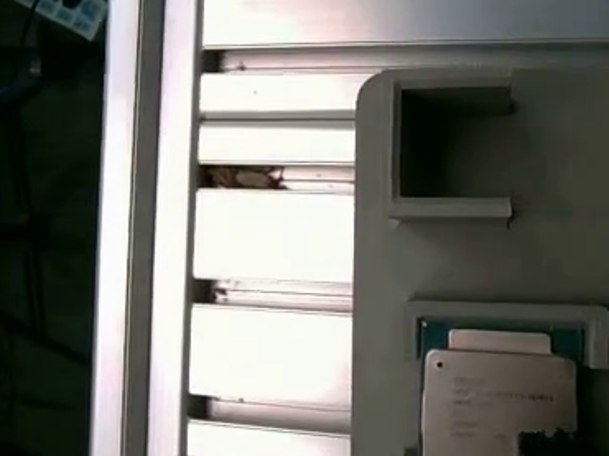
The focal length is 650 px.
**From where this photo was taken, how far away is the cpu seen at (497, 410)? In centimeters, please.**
Around 17.7 centimeters.

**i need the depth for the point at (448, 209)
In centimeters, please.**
Roughly 16.1 centimeters.

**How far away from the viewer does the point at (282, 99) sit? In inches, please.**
The point at (282, 99) sits about 8.4 inches away.

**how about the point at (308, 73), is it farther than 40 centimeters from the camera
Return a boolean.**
False

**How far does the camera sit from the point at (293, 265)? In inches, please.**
Around 8.3 inches.

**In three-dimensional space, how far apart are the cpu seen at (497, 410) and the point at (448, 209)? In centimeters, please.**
Roughly 6.0 centimeters in a straight line.

